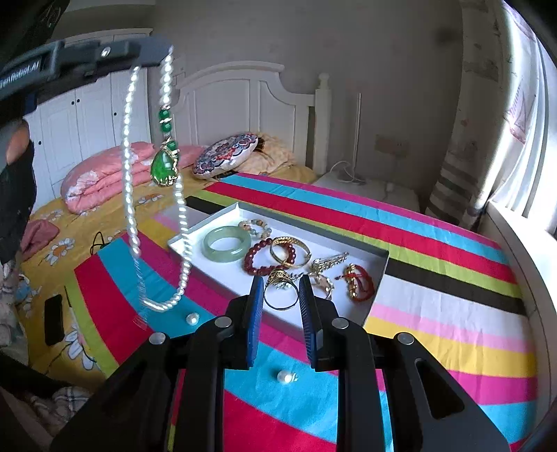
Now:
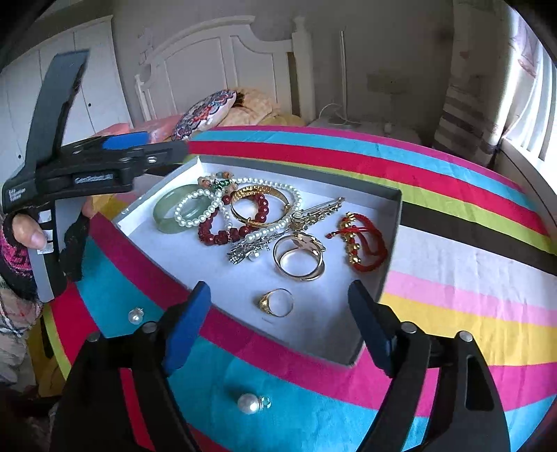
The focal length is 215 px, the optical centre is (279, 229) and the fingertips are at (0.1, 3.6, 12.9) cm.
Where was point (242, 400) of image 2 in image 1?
[280, 374]
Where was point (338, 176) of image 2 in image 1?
[345, 236]
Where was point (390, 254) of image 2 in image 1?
[376, 292]
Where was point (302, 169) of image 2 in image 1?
[319, 228]
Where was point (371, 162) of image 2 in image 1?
[371, 225]
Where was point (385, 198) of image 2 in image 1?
[377, 255]
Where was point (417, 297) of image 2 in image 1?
[392, 320]
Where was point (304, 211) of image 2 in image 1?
[320, 259]
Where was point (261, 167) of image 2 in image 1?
[290, 222]
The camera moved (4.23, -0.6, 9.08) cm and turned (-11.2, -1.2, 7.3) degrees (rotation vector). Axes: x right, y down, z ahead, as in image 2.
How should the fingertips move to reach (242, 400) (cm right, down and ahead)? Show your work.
Match in image 1: (280, 374)
Lens distortion: too large to triangulate
Depth by eye ≈ 9.8 cm
Right of the camera ≈ -2.3 cm
Down from the camera ≈ 10.3 cm
From the fingertips = (right, down, depth) − fingertips = (-2.3, 10.3, 9.8) − (0.1, 3.6, 12.9) = (-2.4, 6.7, -3.1) cm
Between the fingers? no
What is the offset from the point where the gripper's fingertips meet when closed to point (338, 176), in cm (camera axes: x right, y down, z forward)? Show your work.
Match in image 1: (345, 236)
Lens distortion: too large to triangulate
Depth by eye ≈ 21.5 cm
Right of the camera ≈ 6.2 cm
Down from the camera ≈ -5.6 cm
From the fingertips = (right, down, depth) − fingertips = (6.2, -5.6, 21.5) − (0.1, 3.6, 12.9) = (6.1, -9.2, 8.6) cm
Between the fingers? no
